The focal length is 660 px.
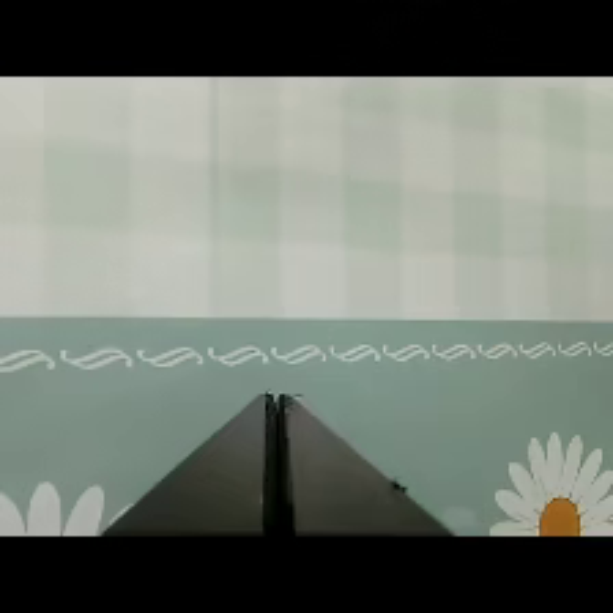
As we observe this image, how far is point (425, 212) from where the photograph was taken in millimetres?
385

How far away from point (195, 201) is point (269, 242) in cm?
4.3

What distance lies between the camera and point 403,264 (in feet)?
1.232

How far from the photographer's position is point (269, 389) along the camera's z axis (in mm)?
332

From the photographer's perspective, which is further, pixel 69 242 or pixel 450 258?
pixel 450 258

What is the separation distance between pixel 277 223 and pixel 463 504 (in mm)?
196

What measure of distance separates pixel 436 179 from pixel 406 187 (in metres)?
0.024

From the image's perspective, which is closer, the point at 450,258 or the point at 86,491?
the point at 86,491

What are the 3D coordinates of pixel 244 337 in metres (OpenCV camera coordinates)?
(-0.020, 0.010, 0.328)

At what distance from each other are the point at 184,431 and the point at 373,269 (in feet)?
0.451

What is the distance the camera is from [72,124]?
29.5 cm

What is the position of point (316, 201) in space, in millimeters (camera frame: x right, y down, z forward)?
(16, -62, 351)

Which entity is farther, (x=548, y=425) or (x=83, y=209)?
(x=548, y=425)

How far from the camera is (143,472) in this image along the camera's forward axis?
0.299 meters

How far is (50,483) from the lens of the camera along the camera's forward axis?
11.06 inches

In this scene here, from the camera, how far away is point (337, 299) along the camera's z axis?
1.161 ft

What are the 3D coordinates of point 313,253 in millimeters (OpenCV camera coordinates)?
(15, -34, 349)

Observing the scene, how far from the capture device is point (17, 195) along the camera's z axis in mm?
283

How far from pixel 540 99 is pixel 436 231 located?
5.18 inches

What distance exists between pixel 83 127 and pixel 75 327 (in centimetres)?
9.1

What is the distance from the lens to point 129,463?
29.7 centimetres
